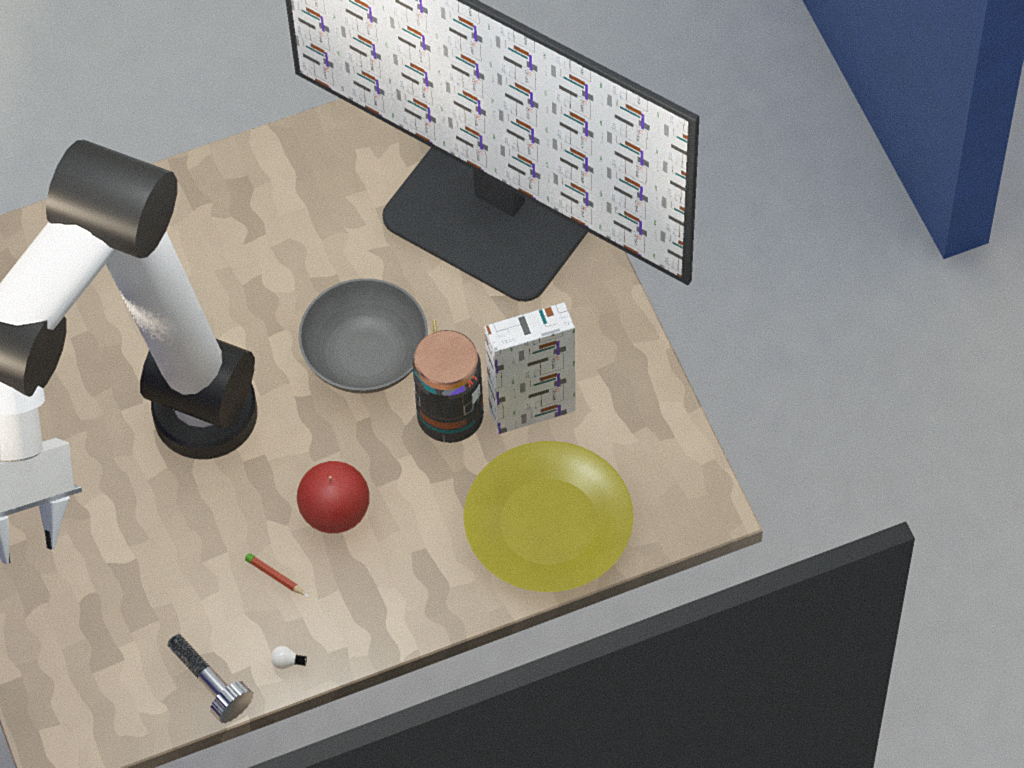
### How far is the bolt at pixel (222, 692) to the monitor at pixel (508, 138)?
About 0.70 m.

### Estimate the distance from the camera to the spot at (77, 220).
About 3.34 m.

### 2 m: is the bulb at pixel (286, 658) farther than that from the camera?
Yes.

